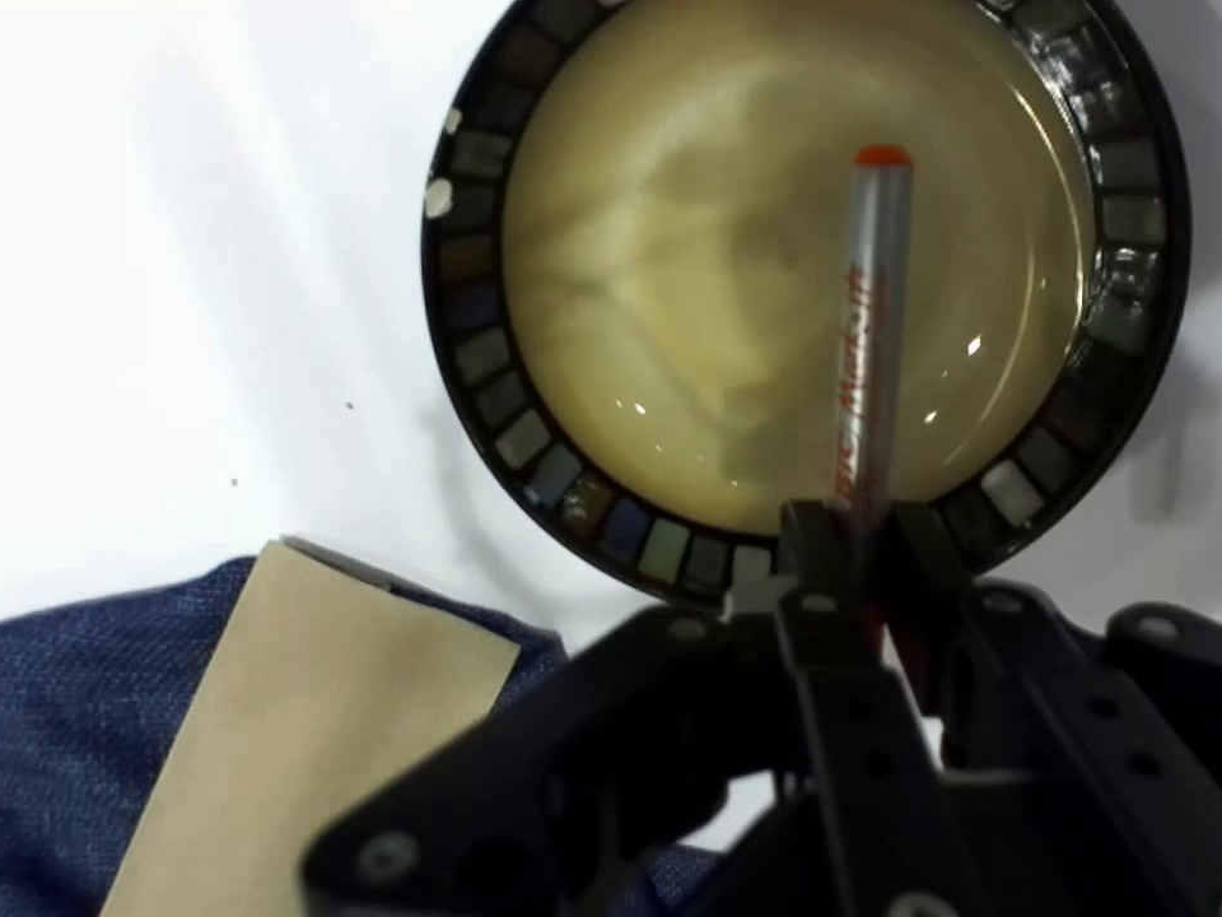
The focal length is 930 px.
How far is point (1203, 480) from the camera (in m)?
0.325
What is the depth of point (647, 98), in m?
0.266
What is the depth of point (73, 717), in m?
0.352
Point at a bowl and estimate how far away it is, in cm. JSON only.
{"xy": [676, 282], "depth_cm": 29.1}
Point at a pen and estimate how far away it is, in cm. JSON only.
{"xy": [871, 330], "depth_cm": 16.1}
